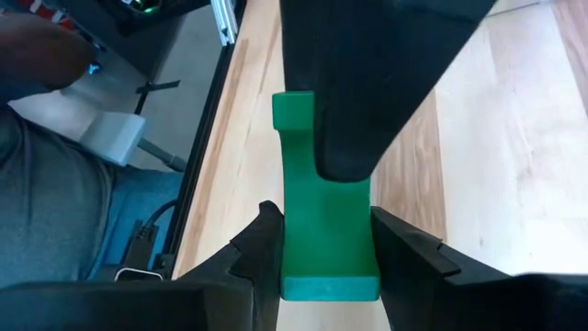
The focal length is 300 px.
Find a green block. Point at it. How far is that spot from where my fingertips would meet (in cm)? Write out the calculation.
Where the fingertips would meet: at (328, 216), depth ≈ 10.9 cm
Green block: at (326, 234), depth ≈ 9.0 cm
Forward = object depth - fingertip depth = 9.0 - 10.9 = -1.9 cm
Right of the fingertips ≈ -0.3 cm
Down from the fingertips ≈ 0.2 cm
Straight-line distance = √(forward² + right² + down²) = √((-1.9)² + (-0.3)² + 0.2²) = 1.9 cm
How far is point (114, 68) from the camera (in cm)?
230.6
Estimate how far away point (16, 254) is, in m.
0.426
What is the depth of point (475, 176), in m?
0.203
